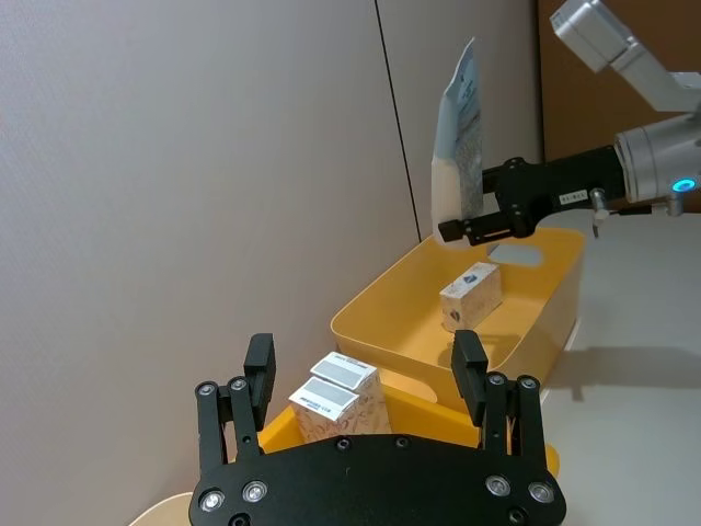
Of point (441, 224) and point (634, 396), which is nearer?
point (441, 224)

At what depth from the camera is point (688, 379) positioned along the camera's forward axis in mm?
448

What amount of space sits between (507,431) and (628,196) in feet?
0.91

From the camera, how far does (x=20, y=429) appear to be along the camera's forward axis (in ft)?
0.95

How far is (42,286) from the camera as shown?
28.7 centimetres

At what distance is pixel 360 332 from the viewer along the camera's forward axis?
0.52 m

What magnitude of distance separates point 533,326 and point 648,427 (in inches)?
5.98

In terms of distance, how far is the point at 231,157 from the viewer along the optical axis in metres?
0.38

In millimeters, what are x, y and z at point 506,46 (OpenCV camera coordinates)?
(268, -373, 730)

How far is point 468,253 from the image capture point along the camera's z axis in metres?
0.65

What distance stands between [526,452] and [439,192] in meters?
0.26

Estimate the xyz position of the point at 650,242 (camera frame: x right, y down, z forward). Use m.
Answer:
(0.488, -0.036, 0.692)

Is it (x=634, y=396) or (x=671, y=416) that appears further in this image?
(x=634, y=396)

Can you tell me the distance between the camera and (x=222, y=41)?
357 mm

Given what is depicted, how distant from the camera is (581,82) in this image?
0.80 m

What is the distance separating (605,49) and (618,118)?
2.062ft

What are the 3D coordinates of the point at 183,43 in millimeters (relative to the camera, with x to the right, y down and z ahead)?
(-130, -173, 333)

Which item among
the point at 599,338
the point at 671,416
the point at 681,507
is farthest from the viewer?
the point at 599,338

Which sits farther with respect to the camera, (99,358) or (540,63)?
(540,63)

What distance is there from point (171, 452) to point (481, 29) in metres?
0.70

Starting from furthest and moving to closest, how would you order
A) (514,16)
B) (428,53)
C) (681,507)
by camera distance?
(514,16)
(428,53)
(681,507)

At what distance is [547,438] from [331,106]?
403 mm

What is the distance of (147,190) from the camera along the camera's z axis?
329mm
